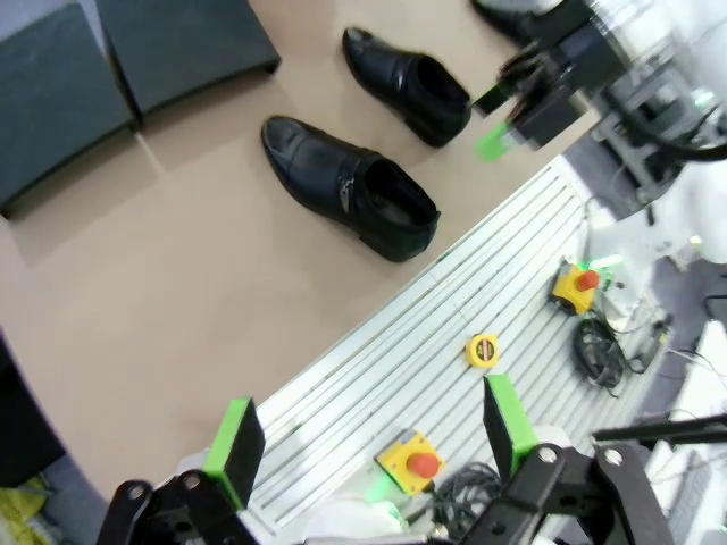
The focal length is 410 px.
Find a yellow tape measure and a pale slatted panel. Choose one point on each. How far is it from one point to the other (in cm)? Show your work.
Yellow tape measure: pixel (483, 351), depth ≈ 70.6 cm
Pale slatted panel: pixel (398, 363), depth ≈ 67.0 cm
Offset in the image plane ≈ 15.6 cm
Depth offset = 70.6 - 67.0 = 3.6 cm
Distance = √(offset in the image plane² + depth offset²) = √(15.6² + 3.6²) = 16.0 cm
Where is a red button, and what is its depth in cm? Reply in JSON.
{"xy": [411, 460], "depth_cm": 56.0}
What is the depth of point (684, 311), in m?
2.180
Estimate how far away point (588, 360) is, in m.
0.762
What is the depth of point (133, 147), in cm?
48.3
